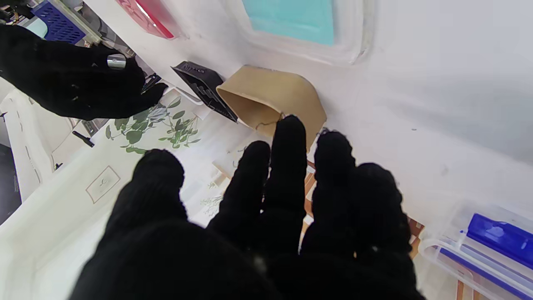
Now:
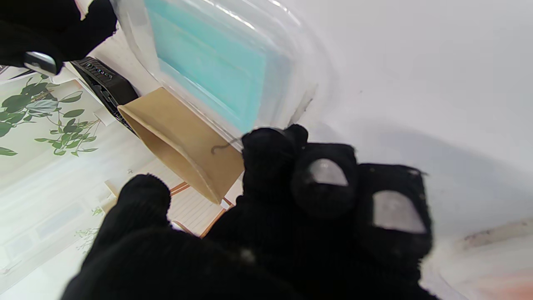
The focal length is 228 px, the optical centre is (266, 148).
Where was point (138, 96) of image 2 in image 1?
[223, 81]
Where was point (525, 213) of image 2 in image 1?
out of view
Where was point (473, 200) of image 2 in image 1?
out of view
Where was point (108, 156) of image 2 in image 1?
[209, 143]
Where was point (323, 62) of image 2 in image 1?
out of view
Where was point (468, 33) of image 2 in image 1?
out of view
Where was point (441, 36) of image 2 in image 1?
out of view
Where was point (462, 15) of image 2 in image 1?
out of view
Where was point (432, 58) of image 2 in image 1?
out of view
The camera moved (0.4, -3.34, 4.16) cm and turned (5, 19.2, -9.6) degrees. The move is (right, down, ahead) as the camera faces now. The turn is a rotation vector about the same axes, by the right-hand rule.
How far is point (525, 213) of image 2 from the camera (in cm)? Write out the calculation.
In image 1: out of view, so can't triangulate
Estimated depth ≈ 10.4 cm
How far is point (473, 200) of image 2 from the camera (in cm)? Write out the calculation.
In image 1: out of view, so can't triangulate
Estimated depth ≈ 11.7 cm
